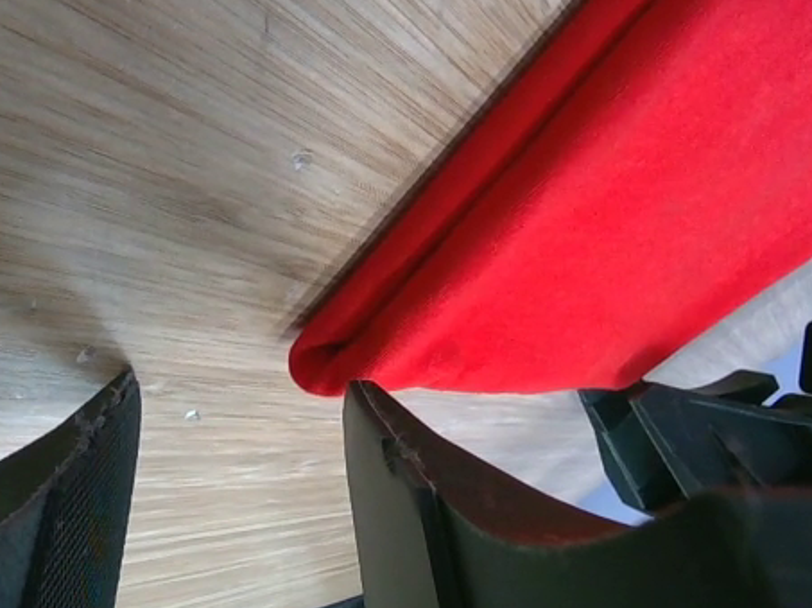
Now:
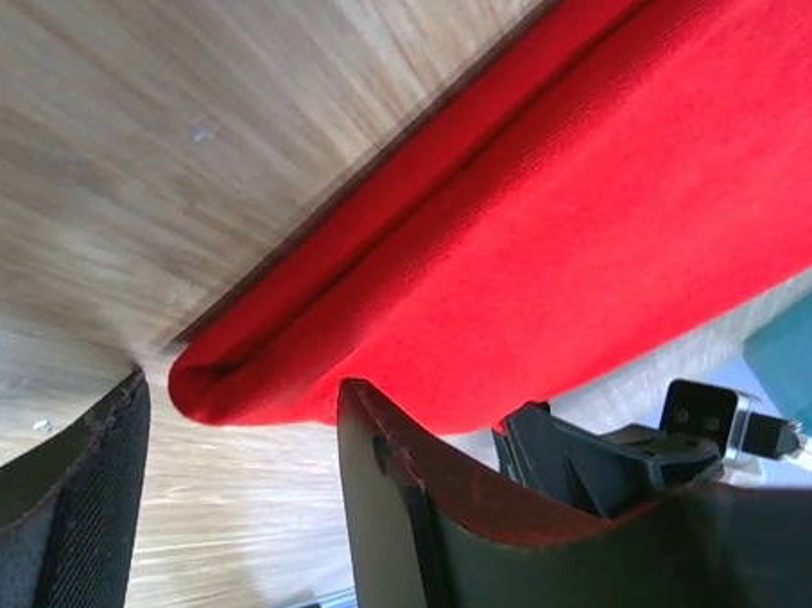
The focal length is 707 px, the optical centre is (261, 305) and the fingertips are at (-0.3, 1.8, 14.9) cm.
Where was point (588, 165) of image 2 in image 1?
[647, 125]
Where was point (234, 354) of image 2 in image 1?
[342, 334]
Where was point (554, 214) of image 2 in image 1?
[624, 171]
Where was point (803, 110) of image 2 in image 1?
out of view
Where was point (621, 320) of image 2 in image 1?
[719, 261]
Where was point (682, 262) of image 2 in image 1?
[776, 196]
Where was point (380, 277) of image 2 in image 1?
[462, 252]
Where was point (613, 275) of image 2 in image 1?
[700, 218]
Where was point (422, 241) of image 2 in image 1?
[495, 216]
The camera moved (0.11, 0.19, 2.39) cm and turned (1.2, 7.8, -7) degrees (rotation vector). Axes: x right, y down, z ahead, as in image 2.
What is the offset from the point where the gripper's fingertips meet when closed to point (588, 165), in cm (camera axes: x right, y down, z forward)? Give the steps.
In image 1: (647, 125)
Lens distortion: small
With the camera's turn undone = (647, 125) rotated by (-1.2, -7.8, 7) degrees = (545, 191)
Disparity in x = 545 − 588 = -43 px
Pixels from centre = 545 − 261 = 284 px
Depth = (focal length × move right − pixels from centre × move ahead) ÷ disparity = (707 × 0.11 − 284 × 2.39) ÷ (-43) = (77.77 − 678.76) ÷ (-43) = -600.99 ÷ (-43) = 14.0 cm
Right of the camera = (x − centre x) × depth ÷ focal length = (588 − 261) × 14.0 ÷ 707 = 6.5 cm
Down from the camera = (y − centre y) × depth ÷ focal length = (165 − 305) × 14.0 ÷ 707 = -2.8 cm
Offset = (right, down, depth) − fingertips = (6.5, -2.8, 14.0) − (-0.3, 1.8, 14.9) = (6.8, -4.6, -0.9) cm
Between the fingers? no
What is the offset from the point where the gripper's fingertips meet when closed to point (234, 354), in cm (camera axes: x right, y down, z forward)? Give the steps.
In image 1: (342, 334)
Lens distortion: small
With the camera's turn undone = (342, 334) rotated by (-1.2, -7.8, 7) degrees = (241, 352)
Disparity in x = 241 − 234 = 7 px, too small to triangulate
Depth by eye ≈ 14.8 cm
Right of the camera = (x − centre x) × depth ÷ focal length = (234 − 261) × 14.8 ÷ 707 = -0.6 cm
Down from the camera = (y − centre y) × depth ÷ focal length = (354 − 305) × 14.8 ÷ 707 = 1.0 cm
Offset = (right, down, depth) − fingertips = (-0.6, 1.0, 14.8) − (-0.3, 1.8, 14.9) = (-0.3, -0.8, -0.1) cm
Between the fingers? maybe
